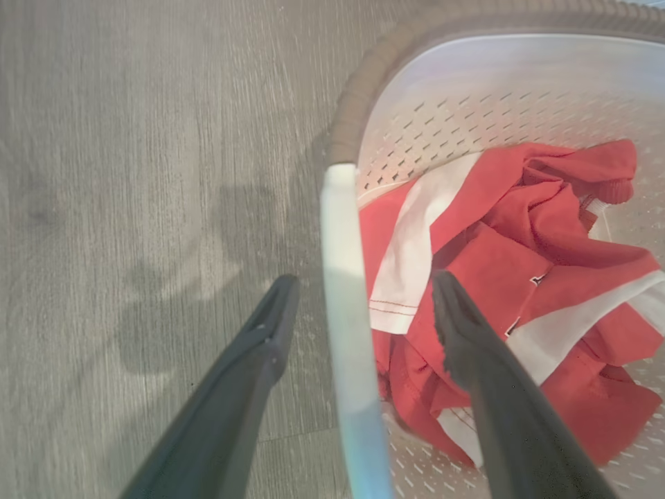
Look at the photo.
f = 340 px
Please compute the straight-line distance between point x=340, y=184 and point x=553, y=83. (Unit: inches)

5.8 inches

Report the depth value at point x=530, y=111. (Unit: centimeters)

18.1 centimeters

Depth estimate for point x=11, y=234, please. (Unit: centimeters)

22.7 centimeters

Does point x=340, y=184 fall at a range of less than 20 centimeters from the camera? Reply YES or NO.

YES

